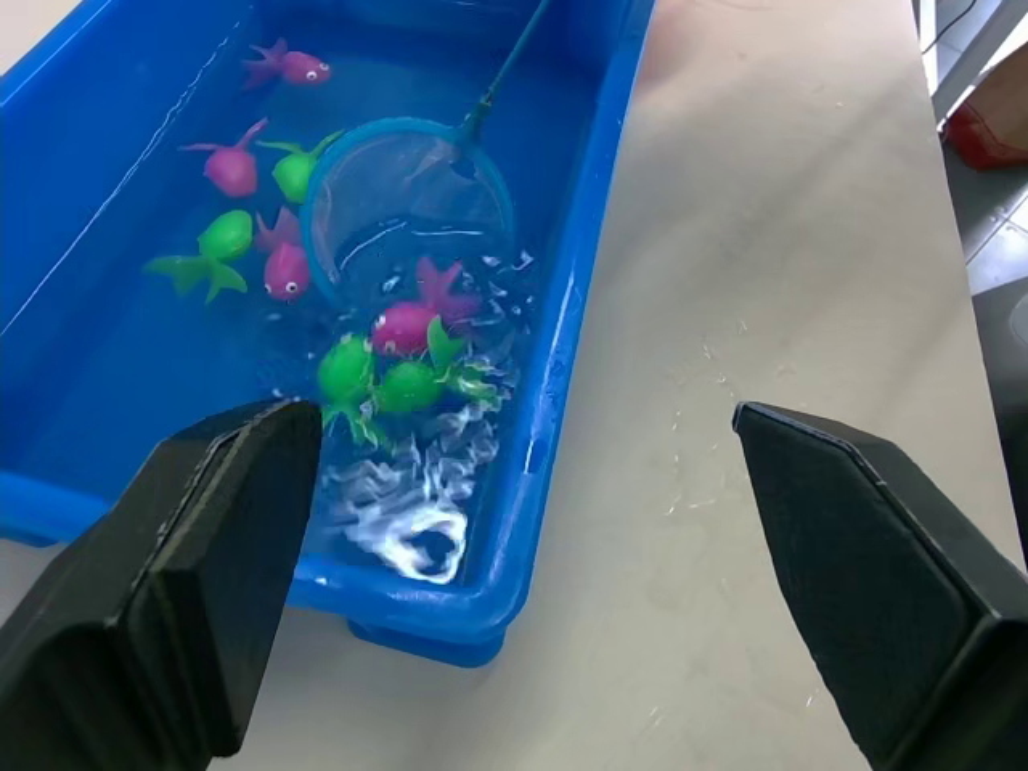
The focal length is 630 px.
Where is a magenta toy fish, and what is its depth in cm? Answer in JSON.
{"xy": [297, 68], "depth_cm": 27.2}
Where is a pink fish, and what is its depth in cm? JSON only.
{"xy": [402, 328], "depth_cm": 19.8}
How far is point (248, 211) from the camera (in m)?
0.234
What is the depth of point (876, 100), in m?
0.336
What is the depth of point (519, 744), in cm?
17.0
